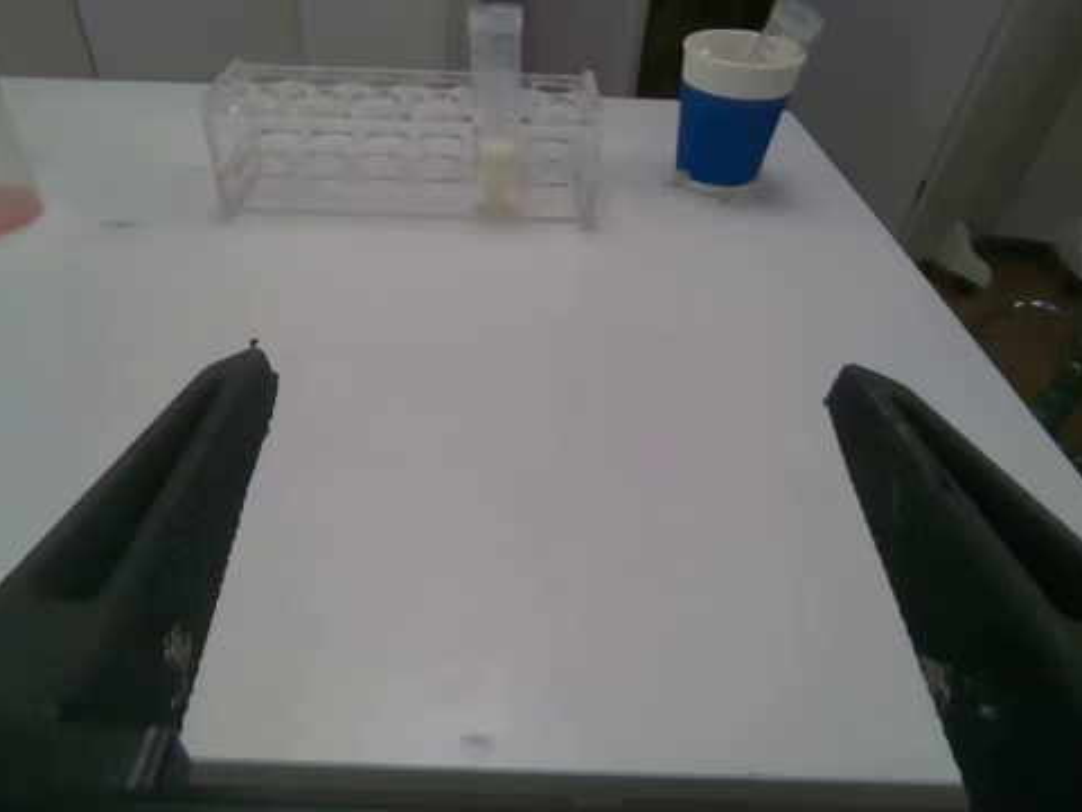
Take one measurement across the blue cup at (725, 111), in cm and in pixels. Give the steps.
Physical size: about 6.1 cm
Endpoints: (682, 108), (779, 115)
Apparent size = sqrt((779 - 682)^2 + (115 - 108)^2) = 97 px
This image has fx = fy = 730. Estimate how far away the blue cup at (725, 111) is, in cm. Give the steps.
Depth = focal length * physical size / apparent size = 730 * 6.1 / 97 = 45.9 cm
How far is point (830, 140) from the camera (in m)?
1.490
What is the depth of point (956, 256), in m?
1.642
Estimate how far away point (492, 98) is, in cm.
43.3
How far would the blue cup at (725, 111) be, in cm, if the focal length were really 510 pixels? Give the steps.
Depth = focal length * physical size / apparent size = 510 * 6.1 / 97 = 32.1 cm
